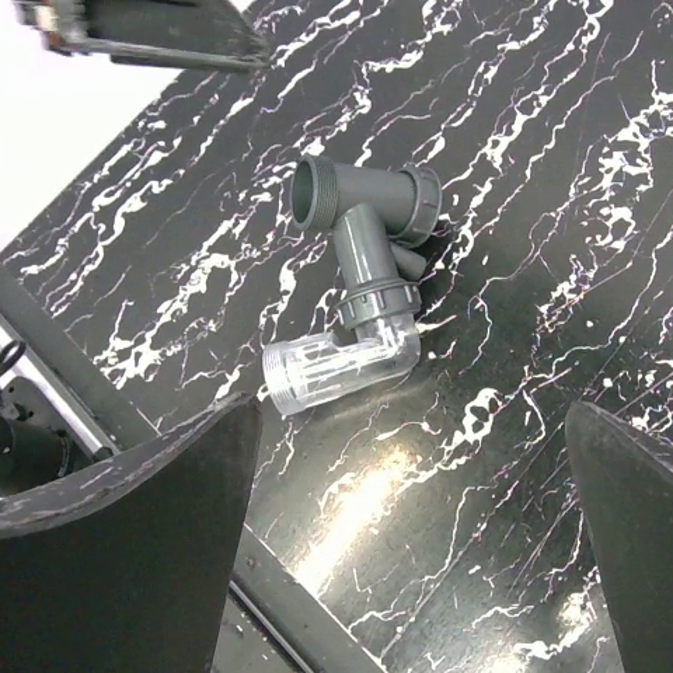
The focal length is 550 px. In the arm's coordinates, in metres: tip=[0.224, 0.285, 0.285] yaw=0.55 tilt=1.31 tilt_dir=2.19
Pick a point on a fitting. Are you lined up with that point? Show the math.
Fitting: at (366, 239)
Where the gripper would land if lowered vertically: (503, 523)
Offset right in the image ≈ -0.081 m
Offset up in the image ≈ 0.200 m
Image right, in the arm's axes = (cos(yaw), sin(yaw)) = (cos(0.55), sin(0.55)) = (0.853, 0.523)
Image up, in the arm's axes = (-sin(yaw), cos(yaw)) = (-0.523, 0.853)
Move = offset right * image right + offset up * image up = -0.081 * (0.853, 0.523) + 0.200 * (-0.523, 0.853) = (-0.174, 0.128) m
New position = tip + move = (0.224, 0.285) + (-0.174, 0.128) = (0.050, 0.413) m
Length of the move = sqrt((-0.174)^2 + 0.128^2) = 0.216 m
Lined up (within 0.02 m)? 0.216 >= 0.02, so no
